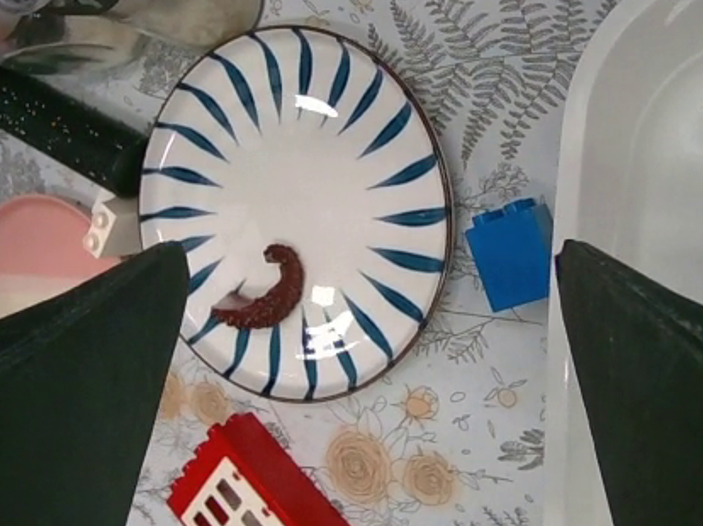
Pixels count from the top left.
**Question:** Let me know if the blue block at pixel column 510, row 236 or the plate at pixel column 292, row 143 is nearer to the fingertips.
**Answer:** blue block

